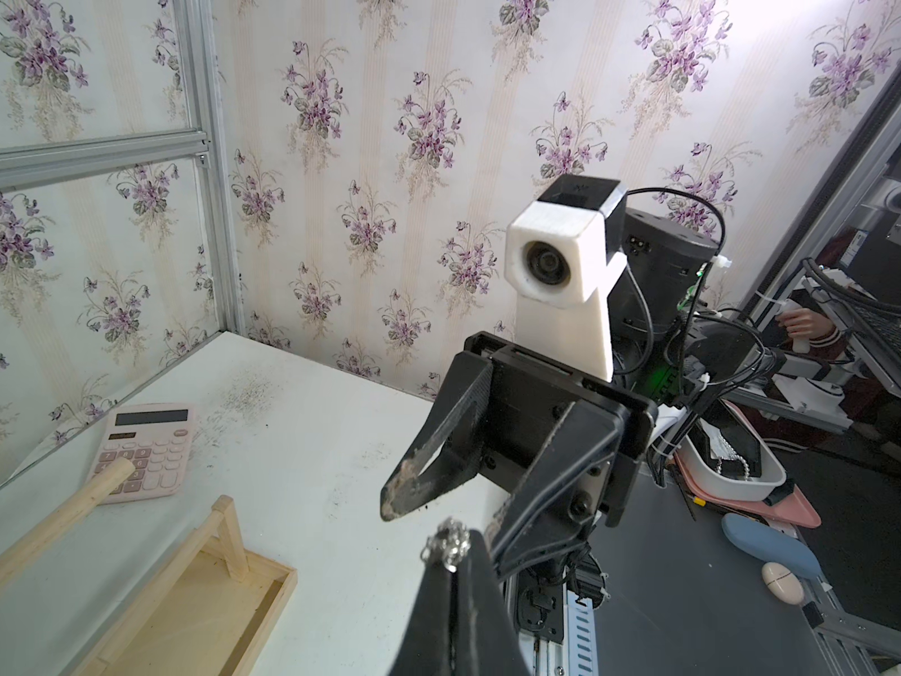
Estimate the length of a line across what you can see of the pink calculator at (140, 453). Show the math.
Physical span ≈ 15.0 cm
Opposite edges: (139, 405), (142, 498)
Apparent span = √((142 - 139)² + (498 - 405)²) = 93 px
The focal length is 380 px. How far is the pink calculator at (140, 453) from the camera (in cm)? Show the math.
Distance from the camera = focal length × physical span / apparent span = 380 × 15.0 / 93 = 61.3 cm
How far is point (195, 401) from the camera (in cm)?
70.5
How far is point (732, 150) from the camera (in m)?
0.571
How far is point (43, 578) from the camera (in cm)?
45.8
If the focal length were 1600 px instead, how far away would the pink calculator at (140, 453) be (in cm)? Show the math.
Distance from the camera = focal length × physical span / apparent span = 1600 × 15.0 / 93 = 258.1 cm
